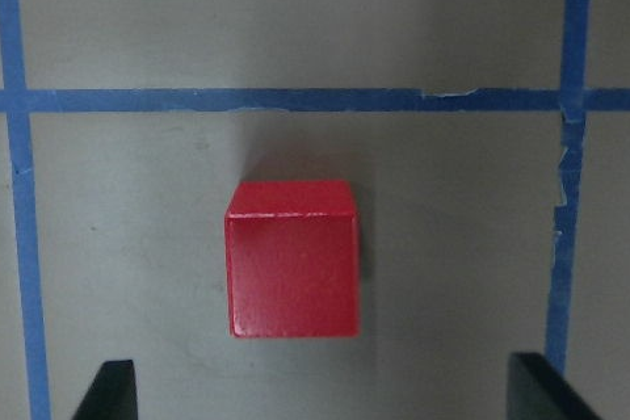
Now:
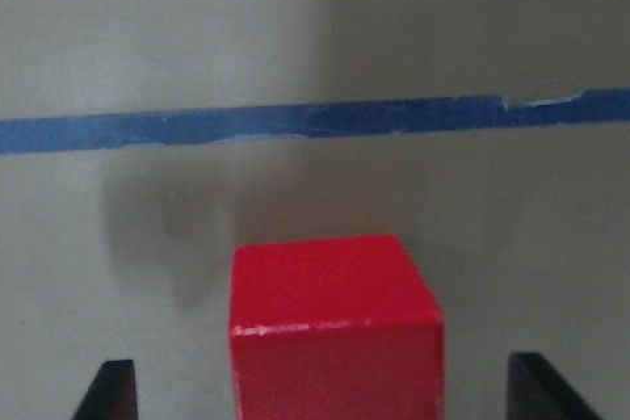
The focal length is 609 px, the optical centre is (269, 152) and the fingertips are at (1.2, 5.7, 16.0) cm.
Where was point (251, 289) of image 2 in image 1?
[242, 198]
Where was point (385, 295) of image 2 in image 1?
[326, 205]
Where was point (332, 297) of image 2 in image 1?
[290, 201]
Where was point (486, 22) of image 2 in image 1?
[410, 40]
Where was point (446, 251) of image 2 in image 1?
[383, 195]
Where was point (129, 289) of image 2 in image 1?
[165, 208]
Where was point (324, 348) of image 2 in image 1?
[282, 228]
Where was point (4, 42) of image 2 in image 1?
[98, 39]
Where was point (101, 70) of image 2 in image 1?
[157, 60]
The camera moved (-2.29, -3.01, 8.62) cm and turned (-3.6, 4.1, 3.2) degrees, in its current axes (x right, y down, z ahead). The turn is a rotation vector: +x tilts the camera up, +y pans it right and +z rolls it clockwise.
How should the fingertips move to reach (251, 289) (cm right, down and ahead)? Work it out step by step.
Same point in image 1: (242, 198)
Lens distortion: small
With the camera's turn undone = (242, 198) rotated by (3.6, -4.1, -3.2) degrees = (200, 162)
Disparity in y = 162 − 289 = -127 px
Pixels from centre = 162 − 152 = 10 px
Depth = (focal length × move down − pixels from centre × move ahead) ÷ disparity = (609 × (-3.01) − 10 × 8.62) ÷ (-127) = (-1833.09 − 86.2) ÷ (-127) = -1919.29 ÷ (-127) = 15.1 cm
Right of the camera = (x − centre x) × depth ÷ focal length = (251 − 269) × 15.1 ÷ 609 = -0.4 cm
Down from the camera = (y − centre y) × depth ÷ focal length = (289 − 152) × 15.1 ÷ 609 = 3.4 cm
From the fingertips = (right, down, depth) − fingertips = (-0.4, 3.4, 15.1) − (1.2, 5.7, 16.0) = (-1.6, -2.3, -0.9) cm
Between the fingers? no
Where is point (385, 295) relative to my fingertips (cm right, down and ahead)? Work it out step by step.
Same point in image 1: (326, 205)
Lens distortion: small
With the camera's turn undone = (326, 205) rotated by (3.6, -4.1, -3.2) degrees = (284, 164)
Disparity in y = 164 − 295 = -131 px
Pixels from centre = 164 − 152 = 12 px
Depth = (focal length × move down − pixels from centre × move ahead) ÷ disparity = (609 × (-3.01) − 12 × 8.62) ÷ (-131) = (-1833.09 − 103.44) ÷ (-131) = -1936.53 ÷ (-131) = 14.8 cm
Right of the camera = (x − centre x) × depth ÷ focal length = (385 − 269) × 14.8 ÷ 609 = 2.8 cm
Down from the camera = (y − centre y) × depth ÷ focal length = (295 − 152) × 14.8 ÷ 609 = 3.5 cm
From the fingertips = (right, down, depth) − fingertips = (2.8, 3.5, 14.8) − (1.2, 5.7, 16.0) = (1.6, -2.2, -1.2) cm
Between the fingers? no
